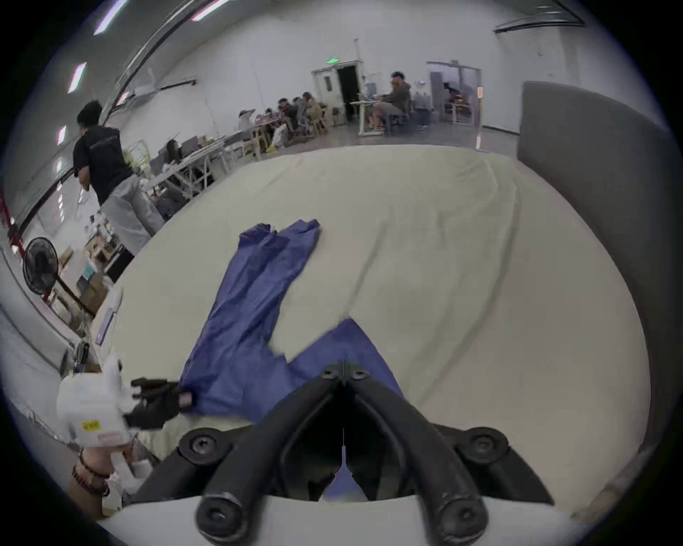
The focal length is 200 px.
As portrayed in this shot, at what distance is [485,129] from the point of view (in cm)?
429.6

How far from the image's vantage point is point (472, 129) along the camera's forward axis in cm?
407.2

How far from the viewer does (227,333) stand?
302 mm

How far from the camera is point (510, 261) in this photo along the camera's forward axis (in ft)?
1.059

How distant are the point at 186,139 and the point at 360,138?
833.7 cm

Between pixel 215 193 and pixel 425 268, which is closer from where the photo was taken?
pixel 425 268

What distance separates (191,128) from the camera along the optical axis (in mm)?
5512

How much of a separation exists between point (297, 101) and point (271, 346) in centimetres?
505.2

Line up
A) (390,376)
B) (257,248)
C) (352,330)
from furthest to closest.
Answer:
(257,248)
(352,330)
(390,376)

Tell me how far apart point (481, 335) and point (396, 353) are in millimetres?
136

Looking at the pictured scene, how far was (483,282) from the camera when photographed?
12.00 inches

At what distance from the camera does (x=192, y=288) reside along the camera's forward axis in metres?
0.422

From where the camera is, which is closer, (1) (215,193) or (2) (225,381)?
(2) (225,381)

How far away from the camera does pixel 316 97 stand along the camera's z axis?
15.688ft

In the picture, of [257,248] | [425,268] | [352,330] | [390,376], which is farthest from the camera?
[257,248]

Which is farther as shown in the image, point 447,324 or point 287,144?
point 287,144

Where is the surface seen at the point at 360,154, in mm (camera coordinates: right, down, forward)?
(99, -602, 910)

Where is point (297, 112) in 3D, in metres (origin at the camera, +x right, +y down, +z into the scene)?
(-0.939, -3.450, 3.372)

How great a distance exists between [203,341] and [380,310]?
30.4cm

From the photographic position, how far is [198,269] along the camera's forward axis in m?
0.471

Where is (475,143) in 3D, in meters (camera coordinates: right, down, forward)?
(2.756, -2.668, 2.974)

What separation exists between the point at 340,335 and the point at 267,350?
0.381 ft

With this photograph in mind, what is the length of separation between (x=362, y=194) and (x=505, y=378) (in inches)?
22.26
